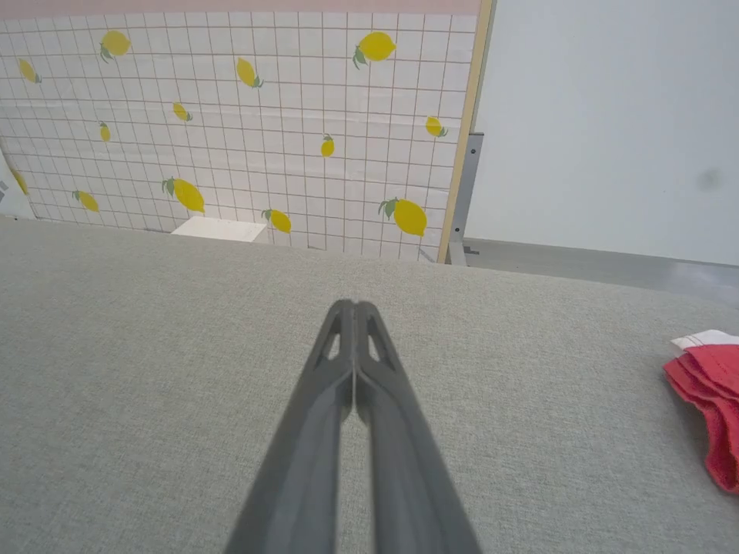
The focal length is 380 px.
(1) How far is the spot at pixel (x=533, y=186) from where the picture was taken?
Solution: 1036 mm
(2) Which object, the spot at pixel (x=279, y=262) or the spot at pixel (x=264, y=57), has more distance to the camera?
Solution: the spot at pixel (x=264, y=57)
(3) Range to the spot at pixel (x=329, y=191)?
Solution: 929 mm
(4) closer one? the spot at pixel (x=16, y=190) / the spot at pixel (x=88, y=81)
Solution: the spot at pixel (x=88, y=81)
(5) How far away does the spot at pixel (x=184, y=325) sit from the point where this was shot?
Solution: 321 mm
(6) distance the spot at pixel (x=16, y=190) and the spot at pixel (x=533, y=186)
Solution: 1516 mm
